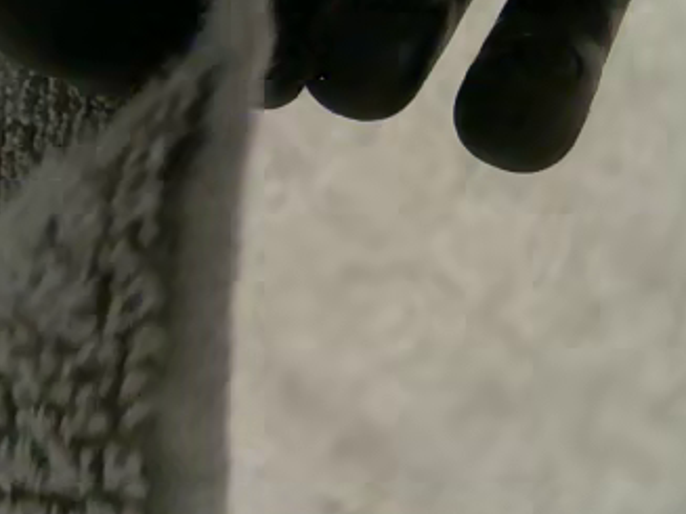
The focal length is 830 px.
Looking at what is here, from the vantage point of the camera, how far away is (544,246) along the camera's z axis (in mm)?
646

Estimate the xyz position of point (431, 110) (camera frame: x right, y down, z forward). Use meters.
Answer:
(0.068, -0.115, 0.647)

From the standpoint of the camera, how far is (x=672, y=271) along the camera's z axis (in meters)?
0.638

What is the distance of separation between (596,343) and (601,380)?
0.092 ft

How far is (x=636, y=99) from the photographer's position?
63.1 centimetres

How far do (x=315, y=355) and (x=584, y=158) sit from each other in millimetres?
256

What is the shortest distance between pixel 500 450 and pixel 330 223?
8.47 inches

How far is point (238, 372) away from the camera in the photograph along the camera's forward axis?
0.682 meters

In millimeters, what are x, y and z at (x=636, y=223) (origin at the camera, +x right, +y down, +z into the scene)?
(216, -27, 638)

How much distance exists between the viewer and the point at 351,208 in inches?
25.98

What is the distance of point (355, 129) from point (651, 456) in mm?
327

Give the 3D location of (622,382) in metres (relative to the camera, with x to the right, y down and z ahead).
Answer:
(0.205, 0.091, 0.647)

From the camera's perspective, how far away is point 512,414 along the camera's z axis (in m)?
0.658

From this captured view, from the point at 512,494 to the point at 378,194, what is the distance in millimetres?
249

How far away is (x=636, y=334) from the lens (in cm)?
64.4

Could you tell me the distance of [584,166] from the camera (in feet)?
2.095

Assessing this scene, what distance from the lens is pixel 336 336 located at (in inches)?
26.32
